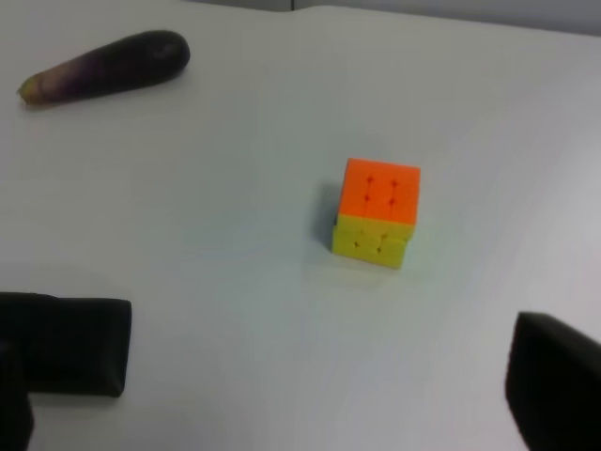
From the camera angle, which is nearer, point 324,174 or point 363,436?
point 363,436

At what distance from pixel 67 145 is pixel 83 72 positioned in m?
0.064

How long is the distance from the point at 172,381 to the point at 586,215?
0.328 meters

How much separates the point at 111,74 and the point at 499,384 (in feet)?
1.308

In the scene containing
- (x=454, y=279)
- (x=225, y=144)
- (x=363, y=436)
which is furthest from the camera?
(x=225, y=144)

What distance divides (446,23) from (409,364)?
36.3cm

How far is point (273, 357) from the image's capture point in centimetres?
38.4

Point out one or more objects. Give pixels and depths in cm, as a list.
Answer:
- cube [377, 212]: 38.5 cm

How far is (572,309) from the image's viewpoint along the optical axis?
1.312ft

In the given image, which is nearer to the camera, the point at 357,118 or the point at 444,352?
the point at 444,352

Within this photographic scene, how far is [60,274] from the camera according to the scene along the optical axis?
1.388 ft

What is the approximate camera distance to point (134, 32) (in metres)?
0.579

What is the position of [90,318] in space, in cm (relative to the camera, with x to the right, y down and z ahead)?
(-13.9, 5.2, 37.6)

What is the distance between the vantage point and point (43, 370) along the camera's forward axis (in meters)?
0.354

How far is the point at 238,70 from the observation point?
0.545 m

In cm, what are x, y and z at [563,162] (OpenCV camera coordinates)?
(21.1, -6.2, 47.5)

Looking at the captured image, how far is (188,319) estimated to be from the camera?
0.401m

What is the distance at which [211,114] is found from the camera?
1.685 ft
